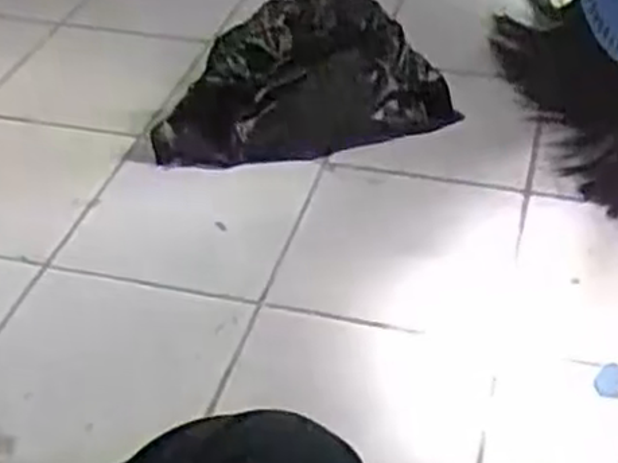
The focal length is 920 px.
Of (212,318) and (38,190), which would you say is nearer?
(212,318)

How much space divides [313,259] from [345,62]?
0.257 metres

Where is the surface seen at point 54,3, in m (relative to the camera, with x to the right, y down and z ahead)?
(-0.325, -0.292, 1.181)

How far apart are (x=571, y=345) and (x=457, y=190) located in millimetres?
230

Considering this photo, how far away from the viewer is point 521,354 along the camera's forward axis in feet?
2.394

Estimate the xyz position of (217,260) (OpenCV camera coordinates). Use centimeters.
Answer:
(-8.1, 2.5, 81.4)

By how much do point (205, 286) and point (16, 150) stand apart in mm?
277

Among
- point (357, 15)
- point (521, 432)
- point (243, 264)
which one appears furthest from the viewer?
point (357, 15)

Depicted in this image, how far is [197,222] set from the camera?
842 millimetres

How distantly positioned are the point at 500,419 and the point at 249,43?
506 millimetres

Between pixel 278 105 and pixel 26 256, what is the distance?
1.012 feet

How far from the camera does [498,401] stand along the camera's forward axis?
0.698 meters

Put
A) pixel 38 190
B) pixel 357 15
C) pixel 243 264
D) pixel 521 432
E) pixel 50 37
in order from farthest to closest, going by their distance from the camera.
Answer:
pixel 50 37
pixel 357 15
pixel 38 190
pixel 243 264
pixel 521 432

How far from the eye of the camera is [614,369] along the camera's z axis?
0.710m

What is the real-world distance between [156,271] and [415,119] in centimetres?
33.2

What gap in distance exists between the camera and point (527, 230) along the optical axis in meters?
0.836

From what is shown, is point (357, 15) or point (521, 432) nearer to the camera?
point (521, 432)

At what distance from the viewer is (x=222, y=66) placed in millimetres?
991

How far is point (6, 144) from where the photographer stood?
0.934 m

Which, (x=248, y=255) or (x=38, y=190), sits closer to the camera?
(x=248, y=255)

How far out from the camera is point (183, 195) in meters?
0.882

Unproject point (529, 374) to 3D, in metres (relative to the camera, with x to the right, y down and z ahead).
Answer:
(0.173, 0.112, 0.714)

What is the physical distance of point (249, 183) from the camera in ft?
2.931
